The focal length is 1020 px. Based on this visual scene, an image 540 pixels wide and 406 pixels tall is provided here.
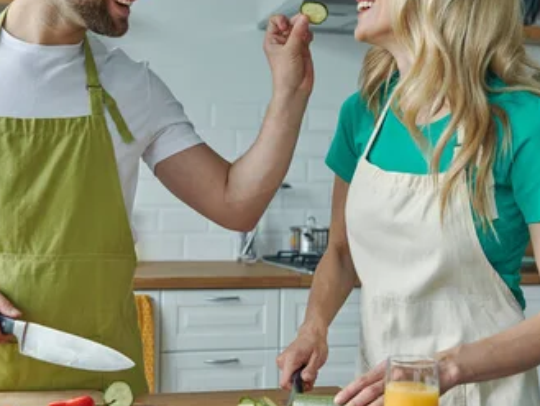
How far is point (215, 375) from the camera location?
380 cm

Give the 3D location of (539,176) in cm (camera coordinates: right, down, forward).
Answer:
(48, -5, 184)

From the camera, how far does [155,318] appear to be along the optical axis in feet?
12.1

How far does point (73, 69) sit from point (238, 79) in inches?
99.7

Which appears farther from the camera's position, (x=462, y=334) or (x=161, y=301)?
(x=161, y=301)

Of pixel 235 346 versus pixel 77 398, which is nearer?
pixel 77 398

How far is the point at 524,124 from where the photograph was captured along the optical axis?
187cm

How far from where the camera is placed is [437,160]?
6.36 ft

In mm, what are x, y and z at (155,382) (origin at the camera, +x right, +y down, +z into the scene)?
(-417, 649, 3699)

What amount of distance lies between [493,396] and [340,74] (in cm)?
297

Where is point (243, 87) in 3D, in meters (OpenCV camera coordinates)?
(-0.12, -0.52, 4.59)

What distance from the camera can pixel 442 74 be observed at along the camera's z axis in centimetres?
195

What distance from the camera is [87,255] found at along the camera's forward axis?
6.49 feet

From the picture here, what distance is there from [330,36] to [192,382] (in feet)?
5.91

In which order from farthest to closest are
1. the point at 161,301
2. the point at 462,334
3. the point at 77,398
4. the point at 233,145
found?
the point at 233,145
the point at 161,301
the point at 462,334
the point at 77,398

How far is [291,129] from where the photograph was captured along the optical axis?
2.06 meters

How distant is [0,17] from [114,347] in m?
0.73

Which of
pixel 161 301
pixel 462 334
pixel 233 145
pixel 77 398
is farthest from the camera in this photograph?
pixel 233 145

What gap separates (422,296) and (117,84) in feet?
2.50

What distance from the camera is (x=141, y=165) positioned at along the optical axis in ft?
14.6

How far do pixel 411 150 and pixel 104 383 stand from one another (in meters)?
0.76

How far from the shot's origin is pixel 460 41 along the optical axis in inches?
76.0

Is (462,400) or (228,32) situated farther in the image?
(228,32)
